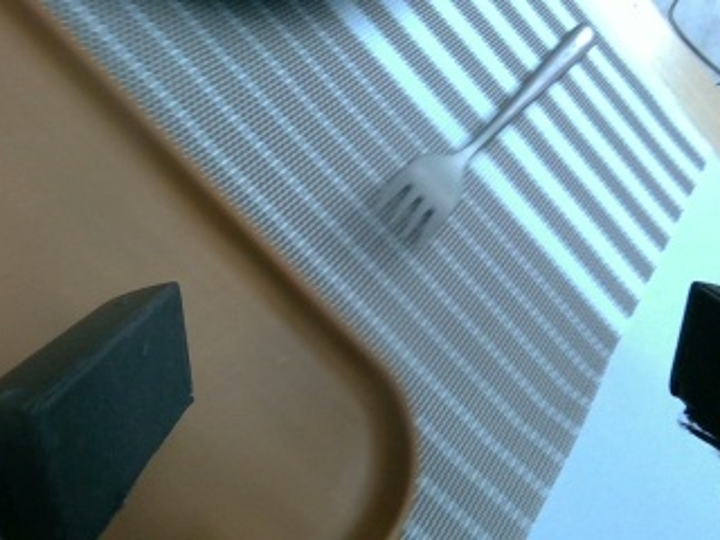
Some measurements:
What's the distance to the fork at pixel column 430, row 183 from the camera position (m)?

0.174

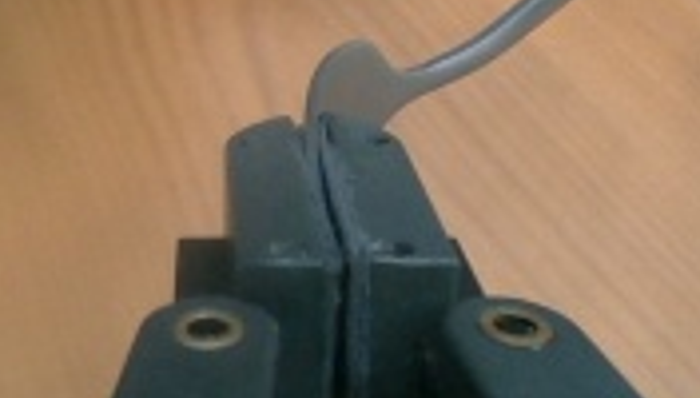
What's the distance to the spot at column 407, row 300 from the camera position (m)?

0.084

